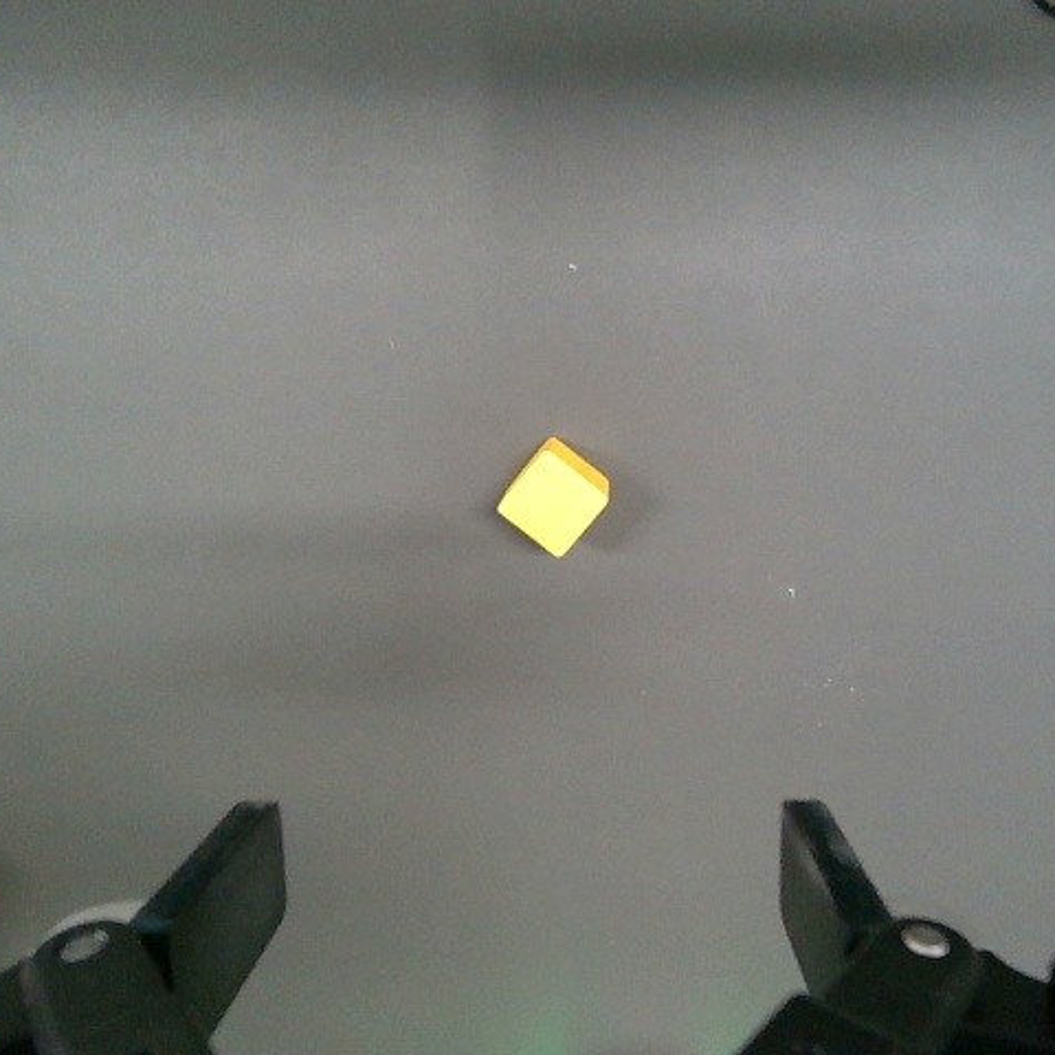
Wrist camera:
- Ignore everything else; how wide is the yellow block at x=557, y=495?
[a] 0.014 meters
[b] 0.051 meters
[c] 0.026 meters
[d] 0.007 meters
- b
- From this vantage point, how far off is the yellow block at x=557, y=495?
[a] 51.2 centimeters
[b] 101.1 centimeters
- a
